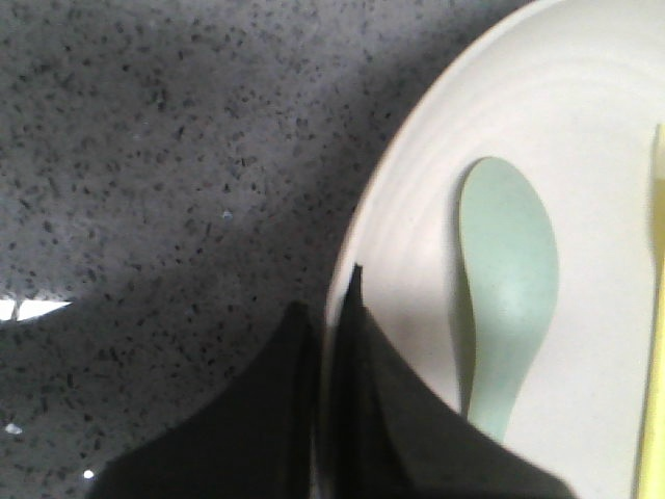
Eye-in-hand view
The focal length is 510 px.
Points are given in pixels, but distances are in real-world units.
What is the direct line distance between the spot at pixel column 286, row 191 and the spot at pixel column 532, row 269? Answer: 9.0 centimeters
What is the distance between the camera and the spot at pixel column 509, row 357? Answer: 17.7 centimeters
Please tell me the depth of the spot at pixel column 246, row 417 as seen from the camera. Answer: 7.2 centimeters
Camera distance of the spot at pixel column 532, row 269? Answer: 17.8 centimeters
